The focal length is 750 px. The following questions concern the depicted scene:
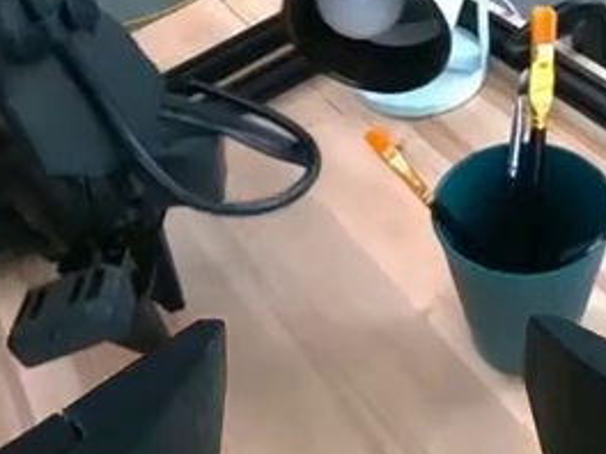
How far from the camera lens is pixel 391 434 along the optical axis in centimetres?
38.9

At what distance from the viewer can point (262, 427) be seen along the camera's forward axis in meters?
0.408

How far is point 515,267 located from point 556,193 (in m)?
0.047

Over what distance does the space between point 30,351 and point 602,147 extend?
37.0 cm

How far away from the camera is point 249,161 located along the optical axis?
55.0cm

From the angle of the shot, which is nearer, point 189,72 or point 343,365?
point 343,365

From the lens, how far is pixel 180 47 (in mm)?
658

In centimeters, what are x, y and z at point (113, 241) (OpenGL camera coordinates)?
(-9.5, -0.7, -37.6)

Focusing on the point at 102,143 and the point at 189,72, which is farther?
the point at 189,72

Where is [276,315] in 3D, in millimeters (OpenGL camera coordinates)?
(-16, -54, -455)

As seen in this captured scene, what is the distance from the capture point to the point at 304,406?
411mm

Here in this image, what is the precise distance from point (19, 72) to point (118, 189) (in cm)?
9.7

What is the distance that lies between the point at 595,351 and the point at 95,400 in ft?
0.191

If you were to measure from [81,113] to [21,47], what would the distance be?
3.2 centimetres

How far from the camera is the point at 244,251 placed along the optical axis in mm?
495

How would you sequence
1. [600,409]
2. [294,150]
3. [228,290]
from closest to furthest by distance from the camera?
[600,409] → [294,150] → [228,290]

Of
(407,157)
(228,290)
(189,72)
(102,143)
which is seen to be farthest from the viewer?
(189,72)

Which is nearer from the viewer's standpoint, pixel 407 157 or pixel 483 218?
pixel 483 218

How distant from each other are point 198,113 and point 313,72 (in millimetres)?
266

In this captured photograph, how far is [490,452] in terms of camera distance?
371mm

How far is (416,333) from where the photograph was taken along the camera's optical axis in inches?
16.73

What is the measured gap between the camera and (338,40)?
496 millimetres

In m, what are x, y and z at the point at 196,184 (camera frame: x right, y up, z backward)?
(-0.052, 0.021, -0.365)
